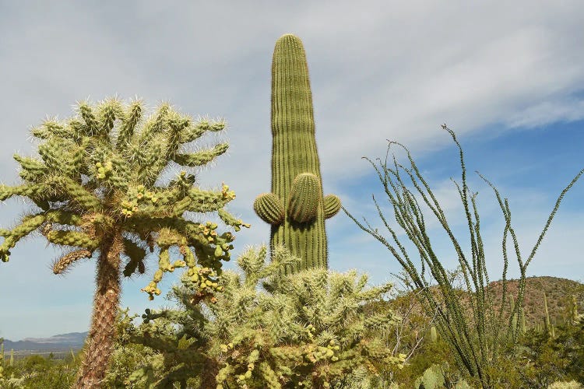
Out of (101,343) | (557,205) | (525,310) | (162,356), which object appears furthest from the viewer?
(525,310)

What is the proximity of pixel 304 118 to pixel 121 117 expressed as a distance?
24.6ft

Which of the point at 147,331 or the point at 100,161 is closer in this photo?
the point at 100,161

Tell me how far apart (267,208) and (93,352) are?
6.55 metres

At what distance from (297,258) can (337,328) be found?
122 centimetres

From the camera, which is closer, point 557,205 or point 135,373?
point 135,373

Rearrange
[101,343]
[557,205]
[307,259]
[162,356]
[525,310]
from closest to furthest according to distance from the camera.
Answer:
[101,343]
[162,356]
[557,205]
[307,259]
[525,310]

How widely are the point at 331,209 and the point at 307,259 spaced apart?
1.64m

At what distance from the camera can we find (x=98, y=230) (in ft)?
15.6

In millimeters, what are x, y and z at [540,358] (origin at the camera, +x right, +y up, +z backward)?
(5050, -3327, -9711)

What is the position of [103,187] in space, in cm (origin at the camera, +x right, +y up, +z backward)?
(-190, 7, -484)

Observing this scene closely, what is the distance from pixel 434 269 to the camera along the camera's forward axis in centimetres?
624

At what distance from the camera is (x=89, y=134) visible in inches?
195

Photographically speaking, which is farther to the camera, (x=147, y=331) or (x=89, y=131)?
(x=147, y=331)

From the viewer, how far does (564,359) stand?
1138 cm

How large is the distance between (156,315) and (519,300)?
4720mm

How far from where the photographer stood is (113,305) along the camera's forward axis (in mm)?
4688

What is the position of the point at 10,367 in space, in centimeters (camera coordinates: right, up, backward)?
(-736, -453, -1250)

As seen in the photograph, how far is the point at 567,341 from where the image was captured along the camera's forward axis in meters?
11.6

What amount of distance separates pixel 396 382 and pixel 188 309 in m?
6.85

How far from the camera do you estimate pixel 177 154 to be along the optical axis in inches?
202

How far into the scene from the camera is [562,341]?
37.5ft

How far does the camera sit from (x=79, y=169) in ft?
15.4
